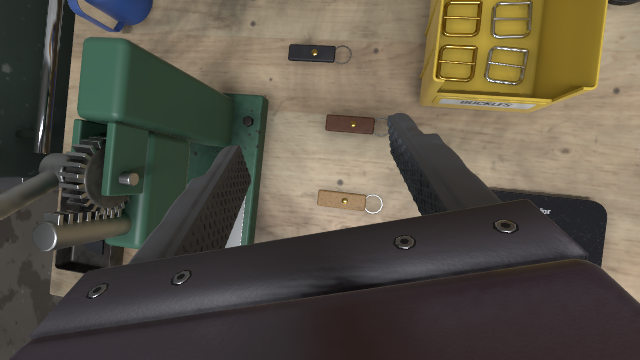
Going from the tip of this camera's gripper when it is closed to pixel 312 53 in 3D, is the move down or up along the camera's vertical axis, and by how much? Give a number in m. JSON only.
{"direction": "up", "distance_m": 0.166}

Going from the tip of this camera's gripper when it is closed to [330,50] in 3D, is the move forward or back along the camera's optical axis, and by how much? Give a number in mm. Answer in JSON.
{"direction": "forward", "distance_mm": 278}

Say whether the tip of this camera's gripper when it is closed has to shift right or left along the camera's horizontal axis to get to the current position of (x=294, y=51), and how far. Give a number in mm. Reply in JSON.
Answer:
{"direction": "left", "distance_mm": 35}

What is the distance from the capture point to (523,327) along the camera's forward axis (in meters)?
0.046

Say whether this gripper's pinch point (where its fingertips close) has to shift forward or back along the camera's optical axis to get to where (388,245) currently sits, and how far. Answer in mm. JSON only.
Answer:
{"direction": "back", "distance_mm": 117}

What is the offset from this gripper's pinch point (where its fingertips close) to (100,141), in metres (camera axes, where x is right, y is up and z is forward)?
(-0.174, 0.013, 0.074)

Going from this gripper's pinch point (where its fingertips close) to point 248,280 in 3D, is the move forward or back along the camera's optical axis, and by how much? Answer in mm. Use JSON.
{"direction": "back", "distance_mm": 117}

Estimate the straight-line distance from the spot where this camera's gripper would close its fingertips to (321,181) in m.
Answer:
0.288

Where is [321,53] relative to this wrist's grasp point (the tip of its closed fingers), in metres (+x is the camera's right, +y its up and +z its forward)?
(0.004, 0.166, 0.280)

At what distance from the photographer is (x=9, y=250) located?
5.437ft

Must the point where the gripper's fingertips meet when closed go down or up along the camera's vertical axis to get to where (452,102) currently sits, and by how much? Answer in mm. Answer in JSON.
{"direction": "up", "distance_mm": 79}

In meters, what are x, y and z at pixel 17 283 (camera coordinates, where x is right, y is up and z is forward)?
(-1.554, -0.532, 1.649)

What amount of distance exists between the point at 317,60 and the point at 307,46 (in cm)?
2.6

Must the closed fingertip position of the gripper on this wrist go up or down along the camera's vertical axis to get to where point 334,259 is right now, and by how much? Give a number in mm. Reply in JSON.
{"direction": "down", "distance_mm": 34}

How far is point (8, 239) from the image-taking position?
1.658m

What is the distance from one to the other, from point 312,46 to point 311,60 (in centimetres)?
2.0

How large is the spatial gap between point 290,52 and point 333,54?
64mm

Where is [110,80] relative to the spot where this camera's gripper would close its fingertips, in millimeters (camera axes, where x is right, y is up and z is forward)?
(-166, 62, 73)

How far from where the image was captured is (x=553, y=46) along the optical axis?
0.382 metres

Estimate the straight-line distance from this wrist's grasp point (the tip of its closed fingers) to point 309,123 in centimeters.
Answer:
29.8
